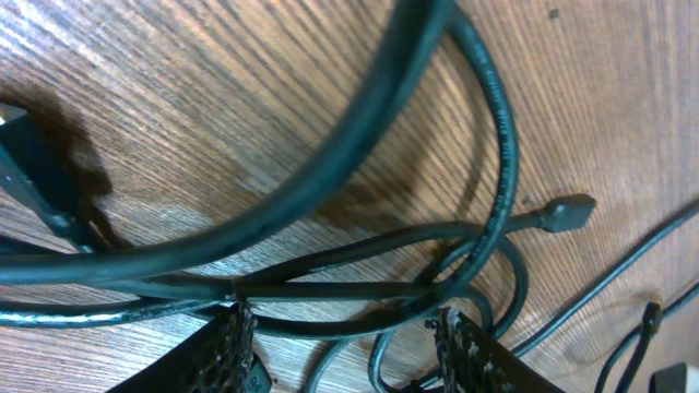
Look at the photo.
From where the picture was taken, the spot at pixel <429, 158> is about 0.113 m away.
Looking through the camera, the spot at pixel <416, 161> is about 0.112 m away.
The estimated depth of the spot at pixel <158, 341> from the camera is 0.115 m.
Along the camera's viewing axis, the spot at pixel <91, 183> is 0.081 m out.
